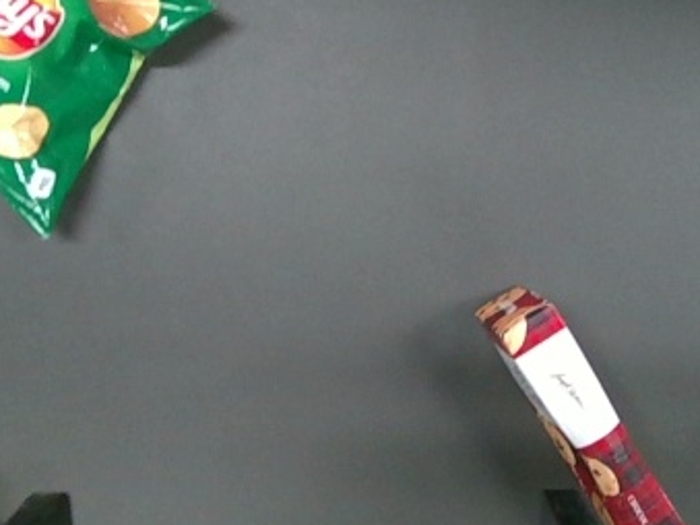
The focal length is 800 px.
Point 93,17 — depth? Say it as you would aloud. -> Fifty-four centimetres
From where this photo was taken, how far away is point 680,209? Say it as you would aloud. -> Fifty-nine centimetres
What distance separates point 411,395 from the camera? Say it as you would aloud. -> Sixty-one centimetres
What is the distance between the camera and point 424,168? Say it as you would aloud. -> Fifty-nine centimetres
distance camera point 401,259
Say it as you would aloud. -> Sixty centimetres
